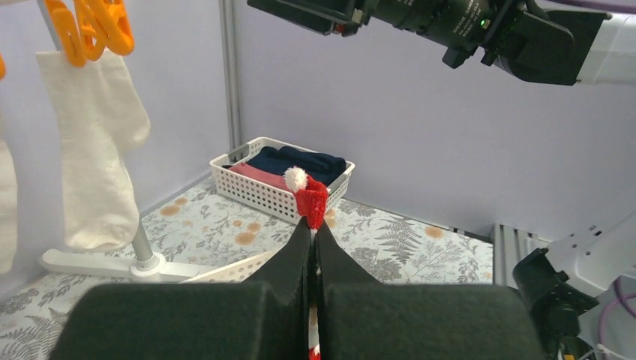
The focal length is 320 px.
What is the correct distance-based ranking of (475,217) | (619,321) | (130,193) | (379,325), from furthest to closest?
(475,217) > (619,321) > (130,193) > (379,325)

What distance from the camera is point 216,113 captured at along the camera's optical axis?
0.884m

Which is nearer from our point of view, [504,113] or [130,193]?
[130,193]

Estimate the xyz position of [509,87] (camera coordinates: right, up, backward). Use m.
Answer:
(0.379, 0.192, -0.637)

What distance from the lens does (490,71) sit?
2.100ft

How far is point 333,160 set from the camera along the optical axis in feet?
2.633

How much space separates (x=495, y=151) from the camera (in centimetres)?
70.0

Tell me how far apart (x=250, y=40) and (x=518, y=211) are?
775mm

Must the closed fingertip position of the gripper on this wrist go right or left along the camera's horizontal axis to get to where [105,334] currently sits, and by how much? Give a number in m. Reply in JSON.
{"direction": "left", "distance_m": 0.019}

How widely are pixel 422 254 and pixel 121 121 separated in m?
0.571

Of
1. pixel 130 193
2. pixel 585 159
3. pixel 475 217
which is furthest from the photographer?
pixel 475 217

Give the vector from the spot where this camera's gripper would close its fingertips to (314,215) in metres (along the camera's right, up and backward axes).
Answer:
(0.000, 0.005, 0.016)

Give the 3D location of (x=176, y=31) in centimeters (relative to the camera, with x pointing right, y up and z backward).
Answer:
(-31.2, 33.2, -69.6)

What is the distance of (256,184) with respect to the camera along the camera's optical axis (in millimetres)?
708

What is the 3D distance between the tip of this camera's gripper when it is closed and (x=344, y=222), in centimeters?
59.4

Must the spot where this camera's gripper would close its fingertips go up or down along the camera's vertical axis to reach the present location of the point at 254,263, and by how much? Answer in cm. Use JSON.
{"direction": "down", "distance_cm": 10.6}

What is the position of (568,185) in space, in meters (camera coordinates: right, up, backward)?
(0.521, -0.005, -0.668)

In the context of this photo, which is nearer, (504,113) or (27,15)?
(27,15)

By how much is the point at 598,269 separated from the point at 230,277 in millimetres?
475

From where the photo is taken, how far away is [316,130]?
2.833 ft

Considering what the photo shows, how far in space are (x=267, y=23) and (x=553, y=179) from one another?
2.434 ft

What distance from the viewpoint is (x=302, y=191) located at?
135 mm

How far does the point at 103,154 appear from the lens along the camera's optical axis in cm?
38.1

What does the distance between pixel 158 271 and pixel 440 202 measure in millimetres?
638

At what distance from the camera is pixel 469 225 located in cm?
79.7

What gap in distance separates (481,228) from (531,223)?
4.18 inches

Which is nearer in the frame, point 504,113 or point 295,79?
point 504,113
